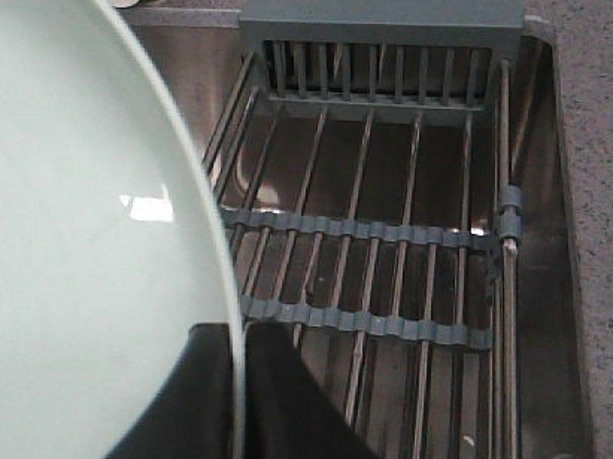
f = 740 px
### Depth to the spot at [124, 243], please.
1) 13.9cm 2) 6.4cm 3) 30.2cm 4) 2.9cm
1

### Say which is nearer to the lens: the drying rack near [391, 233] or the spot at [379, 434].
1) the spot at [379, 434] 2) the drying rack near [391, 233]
1

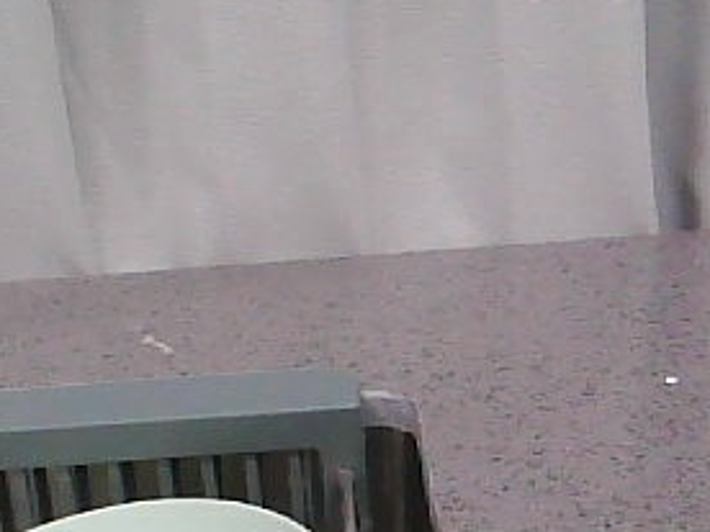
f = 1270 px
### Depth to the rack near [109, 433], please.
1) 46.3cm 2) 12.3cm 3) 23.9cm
1

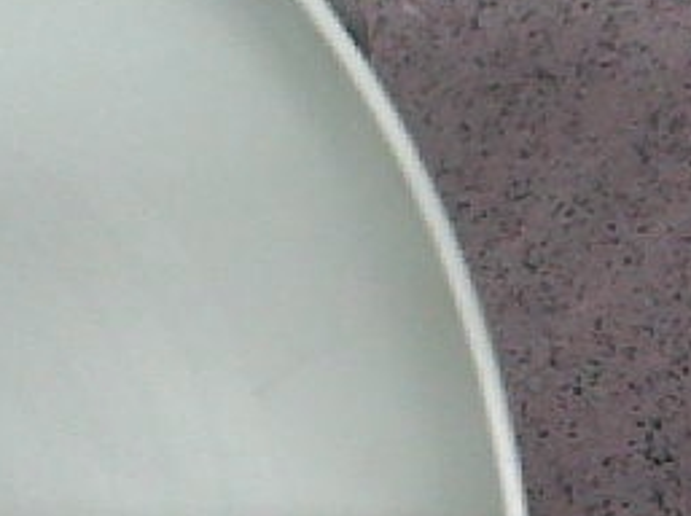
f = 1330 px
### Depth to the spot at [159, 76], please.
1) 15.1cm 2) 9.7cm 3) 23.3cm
1

